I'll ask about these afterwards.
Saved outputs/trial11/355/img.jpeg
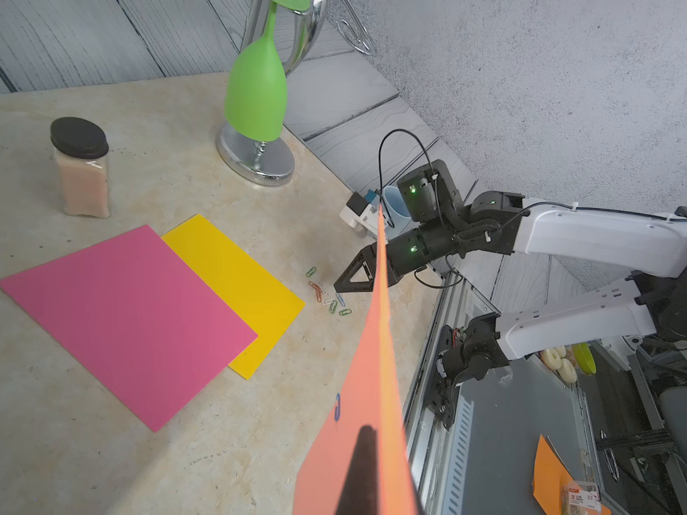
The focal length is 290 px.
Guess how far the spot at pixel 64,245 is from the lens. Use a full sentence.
The depth of the spot at pixel 64,245 is 36.3 cm.
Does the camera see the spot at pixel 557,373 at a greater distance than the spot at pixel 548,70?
Yes
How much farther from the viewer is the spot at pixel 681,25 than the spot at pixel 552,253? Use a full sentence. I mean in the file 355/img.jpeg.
Behind the spot at pixel 552,253, at a greater camera distance, sits the spot at pixel 681,25, by 7.6 cm.
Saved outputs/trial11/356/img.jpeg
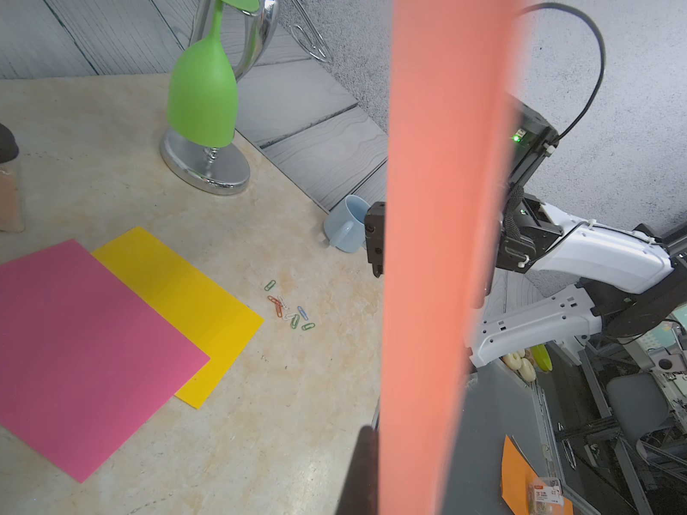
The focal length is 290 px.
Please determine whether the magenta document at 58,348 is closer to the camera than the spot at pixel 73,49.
Yes
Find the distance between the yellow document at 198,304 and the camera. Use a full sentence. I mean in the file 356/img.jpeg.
Judging by eye, the yellow document at 198,304 is 41.2 cm from the camera.
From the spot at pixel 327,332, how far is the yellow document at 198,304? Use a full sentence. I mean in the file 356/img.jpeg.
A string stretched from the spot at pixel 327,332 to the yellow document at 198,304 would measure 20.9 cm.
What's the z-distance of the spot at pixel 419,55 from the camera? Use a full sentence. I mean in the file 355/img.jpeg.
The spot at pixel 419,55 sits 59.8 cm from the camera.
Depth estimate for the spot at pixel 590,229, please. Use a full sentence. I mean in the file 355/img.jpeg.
The camera's distance to the spot at pixel 590,229 comes out to 31.2 cm.
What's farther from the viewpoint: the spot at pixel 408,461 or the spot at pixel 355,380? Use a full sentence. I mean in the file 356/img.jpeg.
Of the spot at pixel 408,461 and the spot at pixel 355,380, the more remote from the camera is the spot at pixel 355,380.
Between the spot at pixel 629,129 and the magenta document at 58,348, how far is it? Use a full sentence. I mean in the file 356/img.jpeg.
Measured in 3D, the distance from the magenta document at 58,348 to the spot at pixel 629,129 is 90.4 cm.
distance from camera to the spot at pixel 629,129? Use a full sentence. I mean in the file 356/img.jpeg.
The distance from the camera to the spot at pixel 629,129 is 50.8 cm.
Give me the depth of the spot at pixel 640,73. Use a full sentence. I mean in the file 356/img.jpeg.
The range from the camera to the spot at pixel 640,73 is 47.0 cm.
